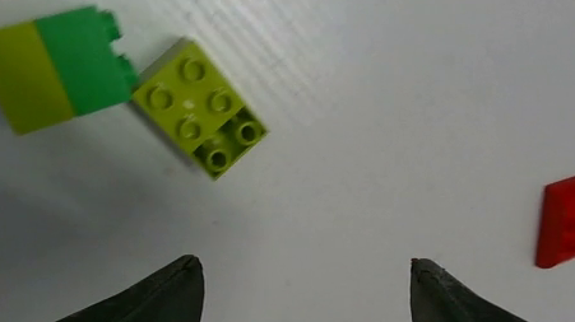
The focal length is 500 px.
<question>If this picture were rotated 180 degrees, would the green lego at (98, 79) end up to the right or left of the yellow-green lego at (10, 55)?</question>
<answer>left</answer>
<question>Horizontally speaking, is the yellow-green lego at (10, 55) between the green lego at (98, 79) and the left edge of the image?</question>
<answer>yes</answer>
